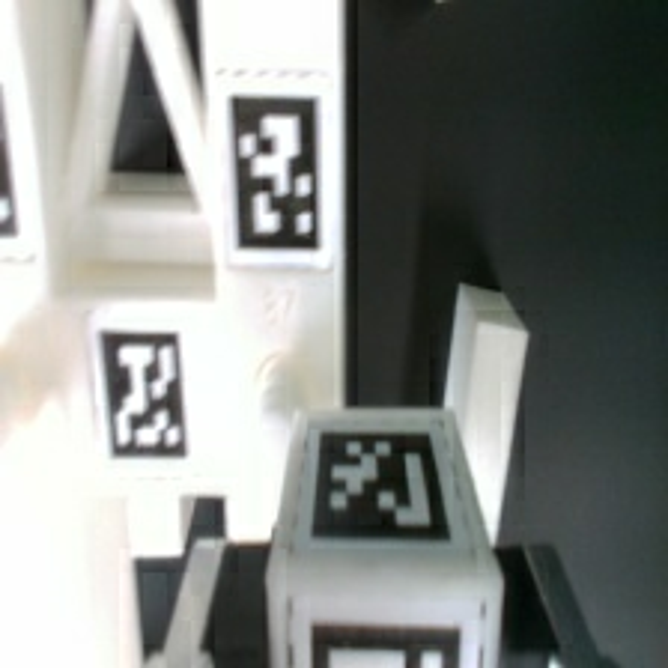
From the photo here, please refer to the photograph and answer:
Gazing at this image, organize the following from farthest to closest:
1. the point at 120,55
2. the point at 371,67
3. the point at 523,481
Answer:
the point at 523,481, the point at 371,67, the point at 120,55

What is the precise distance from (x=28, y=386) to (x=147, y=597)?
15.3 centimetres

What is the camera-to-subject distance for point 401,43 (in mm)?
198

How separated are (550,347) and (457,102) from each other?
0.262 ft

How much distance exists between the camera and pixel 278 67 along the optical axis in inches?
4.03

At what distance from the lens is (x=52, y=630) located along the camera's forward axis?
13.1cm

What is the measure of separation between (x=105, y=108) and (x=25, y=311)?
0.03 meters

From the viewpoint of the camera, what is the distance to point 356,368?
0.22 m

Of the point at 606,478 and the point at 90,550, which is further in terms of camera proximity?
the point at 606,478

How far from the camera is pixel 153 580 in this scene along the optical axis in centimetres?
24.4

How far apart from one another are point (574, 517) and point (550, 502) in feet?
0.04

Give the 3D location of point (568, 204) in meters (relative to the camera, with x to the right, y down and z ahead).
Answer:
(0.102, -0.031, 0.211)

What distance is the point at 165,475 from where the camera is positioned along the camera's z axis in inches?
4.74

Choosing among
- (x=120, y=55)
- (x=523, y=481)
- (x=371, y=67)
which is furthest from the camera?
(x=523, y=481)

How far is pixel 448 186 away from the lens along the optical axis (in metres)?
0.21

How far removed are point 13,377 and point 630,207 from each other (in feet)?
0.77

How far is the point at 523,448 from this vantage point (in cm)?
23.3

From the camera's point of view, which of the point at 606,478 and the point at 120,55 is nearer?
the point at 120,55

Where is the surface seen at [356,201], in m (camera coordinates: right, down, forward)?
(0.008, -0.032, 0.209)

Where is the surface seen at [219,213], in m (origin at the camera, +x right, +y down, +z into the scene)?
(-0.027, -0.015, 0.108)

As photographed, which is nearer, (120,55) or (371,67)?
(120,55)

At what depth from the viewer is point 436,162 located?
0.21 m
